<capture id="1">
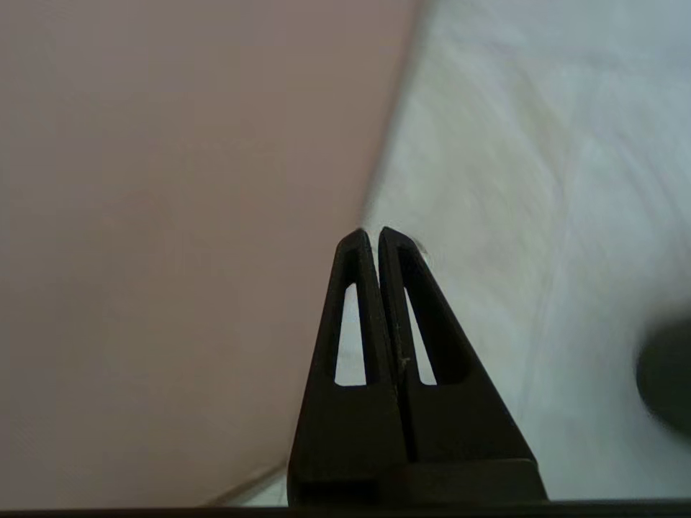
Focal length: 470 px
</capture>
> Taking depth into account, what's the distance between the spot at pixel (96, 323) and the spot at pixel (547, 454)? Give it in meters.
0.602 m
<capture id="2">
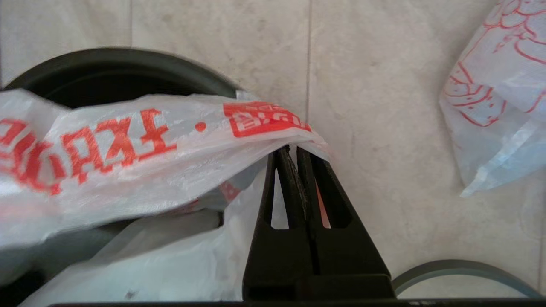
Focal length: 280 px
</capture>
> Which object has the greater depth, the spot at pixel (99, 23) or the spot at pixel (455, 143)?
The spot at pixel (99, 23)
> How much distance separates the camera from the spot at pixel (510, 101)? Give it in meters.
0.251 m
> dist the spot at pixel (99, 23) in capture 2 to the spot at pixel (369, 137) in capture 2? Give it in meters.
0.486 m
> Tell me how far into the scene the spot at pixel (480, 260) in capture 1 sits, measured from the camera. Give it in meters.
0.743 m
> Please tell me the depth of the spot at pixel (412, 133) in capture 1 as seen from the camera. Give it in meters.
0.816 m
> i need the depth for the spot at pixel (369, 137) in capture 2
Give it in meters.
0.374 m
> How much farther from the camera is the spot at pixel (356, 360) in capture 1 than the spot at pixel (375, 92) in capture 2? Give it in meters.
0.374 m
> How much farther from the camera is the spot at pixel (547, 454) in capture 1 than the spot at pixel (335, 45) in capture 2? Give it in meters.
0.287 m
